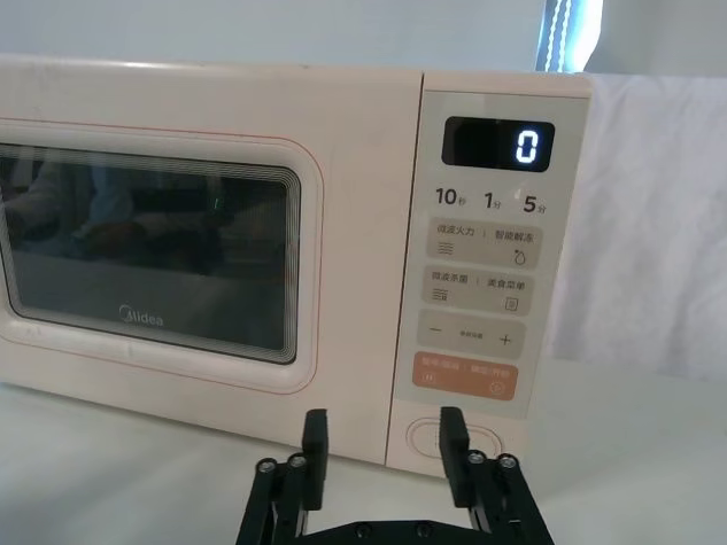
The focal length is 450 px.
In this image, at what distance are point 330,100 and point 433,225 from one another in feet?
0.282

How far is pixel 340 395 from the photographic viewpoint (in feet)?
0.943

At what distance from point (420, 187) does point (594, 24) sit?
53.7 cm

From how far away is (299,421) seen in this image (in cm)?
30.1

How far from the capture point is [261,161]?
25.8cm

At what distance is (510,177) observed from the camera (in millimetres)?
228

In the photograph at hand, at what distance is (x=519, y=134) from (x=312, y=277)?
137 mm

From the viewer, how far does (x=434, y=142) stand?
0.762ft

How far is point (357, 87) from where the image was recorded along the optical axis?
23.4 centimetres

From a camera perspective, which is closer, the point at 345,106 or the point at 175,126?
the point at 345,106

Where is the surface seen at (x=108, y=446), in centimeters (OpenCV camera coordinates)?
(-17.7, 12.1, 31.0)

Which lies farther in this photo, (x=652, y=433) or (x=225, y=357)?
(x=652, y=433)

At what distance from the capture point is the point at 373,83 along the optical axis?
0.232 meters

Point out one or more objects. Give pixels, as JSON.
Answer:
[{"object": "button", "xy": [432, 436]}]

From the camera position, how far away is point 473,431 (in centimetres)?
27.2

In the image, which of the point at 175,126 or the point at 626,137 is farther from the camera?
the point at 626,137

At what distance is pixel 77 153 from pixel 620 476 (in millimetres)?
427

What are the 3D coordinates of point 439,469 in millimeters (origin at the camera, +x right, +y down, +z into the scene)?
(48, 125, 285)
